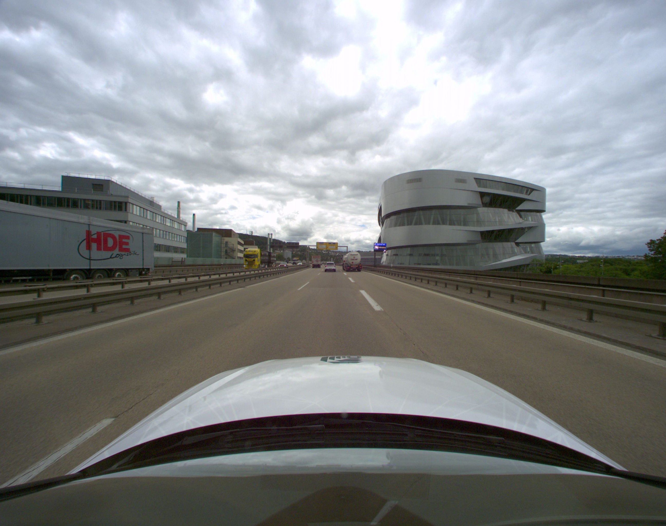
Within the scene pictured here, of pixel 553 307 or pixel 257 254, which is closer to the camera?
pixel 553 307

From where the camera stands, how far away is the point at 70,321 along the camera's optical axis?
6.10 meters

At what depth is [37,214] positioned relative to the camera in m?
11.6

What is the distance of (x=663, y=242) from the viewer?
175 feet

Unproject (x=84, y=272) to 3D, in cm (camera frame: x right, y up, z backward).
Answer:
(-1412, -60, -1390)

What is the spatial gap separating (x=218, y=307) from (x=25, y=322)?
421 cm

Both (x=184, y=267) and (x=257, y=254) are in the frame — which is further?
(x=257, y=254)

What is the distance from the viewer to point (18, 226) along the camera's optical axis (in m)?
10.9

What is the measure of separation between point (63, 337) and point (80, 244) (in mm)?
12011

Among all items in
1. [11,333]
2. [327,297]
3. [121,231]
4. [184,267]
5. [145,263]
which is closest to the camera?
[11,333]

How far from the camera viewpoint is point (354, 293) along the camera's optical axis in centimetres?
1204

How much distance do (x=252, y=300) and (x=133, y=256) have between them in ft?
41.7

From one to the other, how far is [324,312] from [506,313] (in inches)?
209

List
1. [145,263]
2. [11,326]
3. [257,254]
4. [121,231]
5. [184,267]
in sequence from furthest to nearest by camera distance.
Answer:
[257,254] → [184,267] → [145,263] → [121,231] → [11,326]

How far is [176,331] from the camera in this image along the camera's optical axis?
18.4 feet

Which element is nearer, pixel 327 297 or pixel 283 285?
pixel 327 297

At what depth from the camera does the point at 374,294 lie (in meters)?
11.7

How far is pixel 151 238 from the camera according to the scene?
18690 mm

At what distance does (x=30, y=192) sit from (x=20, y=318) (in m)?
63.1

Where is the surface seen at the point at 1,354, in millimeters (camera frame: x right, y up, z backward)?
(-5689, -1546, -4222)

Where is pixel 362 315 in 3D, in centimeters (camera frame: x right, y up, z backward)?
(70, -154, -713)

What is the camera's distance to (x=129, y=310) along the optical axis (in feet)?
25.3

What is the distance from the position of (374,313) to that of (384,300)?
9.07ft
